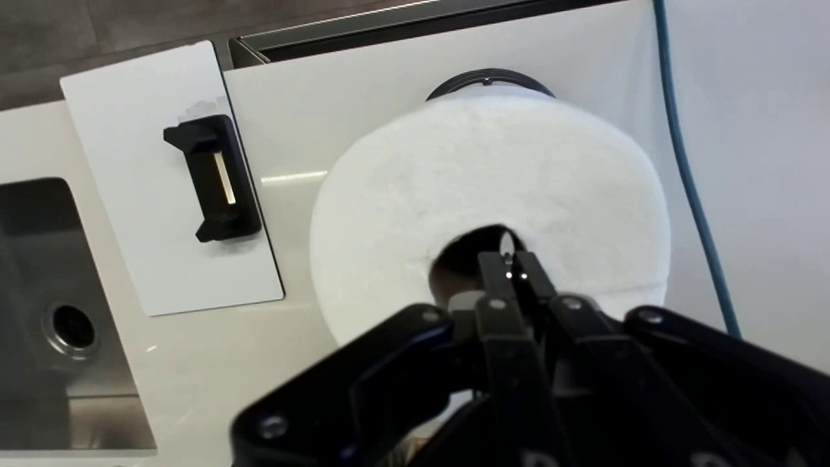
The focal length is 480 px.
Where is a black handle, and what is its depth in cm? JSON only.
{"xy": [217, 181], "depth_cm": 54.1}
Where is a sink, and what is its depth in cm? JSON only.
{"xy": [58, 311], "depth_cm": 69.9}
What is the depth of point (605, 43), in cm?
44.9
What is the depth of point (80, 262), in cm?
65.4
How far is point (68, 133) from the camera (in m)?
0.59
